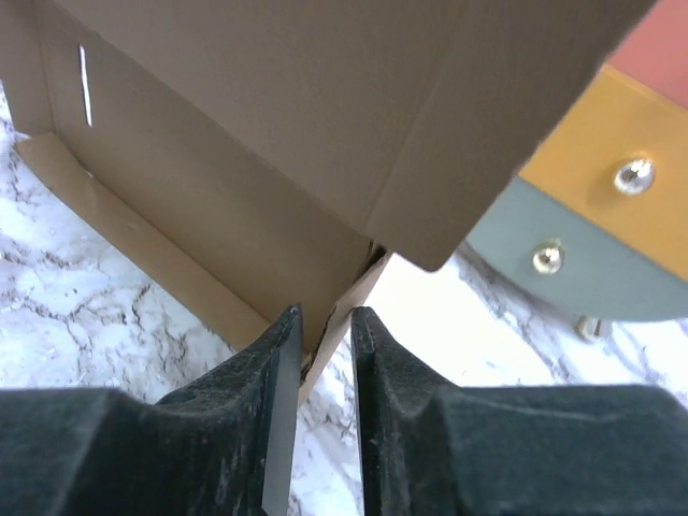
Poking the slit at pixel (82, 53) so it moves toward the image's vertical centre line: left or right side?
left

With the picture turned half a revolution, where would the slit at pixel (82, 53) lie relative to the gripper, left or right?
right

